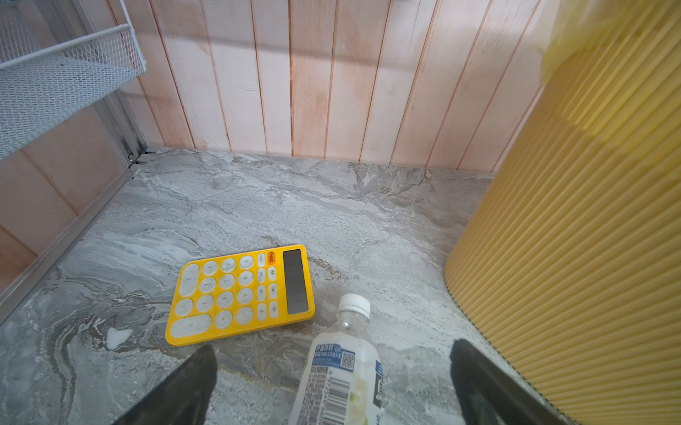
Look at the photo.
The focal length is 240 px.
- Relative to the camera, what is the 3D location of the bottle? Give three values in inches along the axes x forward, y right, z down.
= (6.2, 0.1, 4.4)
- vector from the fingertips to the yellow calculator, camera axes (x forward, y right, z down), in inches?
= (5.9, -3.5, 0.8)
